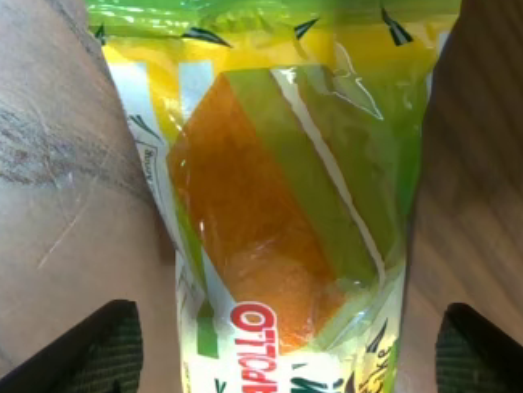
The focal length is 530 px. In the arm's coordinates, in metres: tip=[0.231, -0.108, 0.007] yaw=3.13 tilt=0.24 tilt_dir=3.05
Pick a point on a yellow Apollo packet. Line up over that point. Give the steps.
Yellow Apollo packet: at (272, 63)
Spot straight below the gripper: (280, 328)
Gap right in the picture ≈ -0.001 m
Gap up in the picture ≈ 0.049 m
Picture right, in the arm's axes = (cos(yaw), sin(yaw)) = (cos(3.13), sin(3.13)) = (-1.000, 0.012)
Picture up, in the arm's axes = (-sin(yaw), cos(yaw)) = (-0.012, -1.000)
Move = gap right * picture right + gap up * picture up = -0.001 * (-1.000, 0.012) + 0.049 * (-0.012, -1.000) = (0.000, -0.049) m
New position = tip + move = (0.231, -0.108) + (0.000, -0.049) = (0.231, -0.157) m
Length of the move = sqrt(0.000^2 + (-0.049)^2) = 0.049 m
Lined up to begin with (within 0.02 m)? 0.049 >= 0.02, so no
